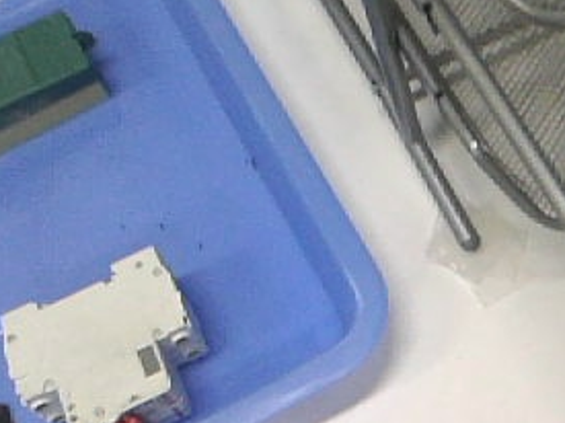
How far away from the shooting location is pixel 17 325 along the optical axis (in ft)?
1.45

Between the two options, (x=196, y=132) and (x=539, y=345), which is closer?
(x=539, y=345)

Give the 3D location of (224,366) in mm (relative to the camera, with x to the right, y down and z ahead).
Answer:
(-26, 69, 451)

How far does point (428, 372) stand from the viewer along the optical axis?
436 millimetres

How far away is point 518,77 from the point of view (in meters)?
0.49

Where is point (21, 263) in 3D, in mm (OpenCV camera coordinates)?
(-126, 26, 501)

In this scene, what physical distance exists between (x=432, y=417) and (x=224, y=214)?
0.14m

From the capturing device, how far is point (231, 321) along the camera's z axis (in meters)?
0.46

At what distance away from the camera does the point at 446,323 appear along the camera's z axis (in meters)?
0.45

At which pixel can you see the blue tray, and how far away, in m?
[315,226], 0.447 m

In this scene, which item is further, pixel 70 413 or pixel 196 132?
pixel 196 132

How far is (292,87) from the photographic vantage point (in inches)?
20.74

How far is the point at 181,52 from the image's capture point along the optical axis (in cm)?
54.5

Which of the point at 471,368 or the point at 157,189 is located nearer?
the point at 471,368

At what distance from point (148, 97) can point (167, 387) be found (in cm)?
17.9

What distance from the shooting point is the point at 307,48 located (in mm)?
538

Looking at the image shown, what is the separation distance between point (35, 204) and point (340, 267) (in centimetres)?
17.1

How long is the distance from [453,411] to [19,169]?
0.832 ft
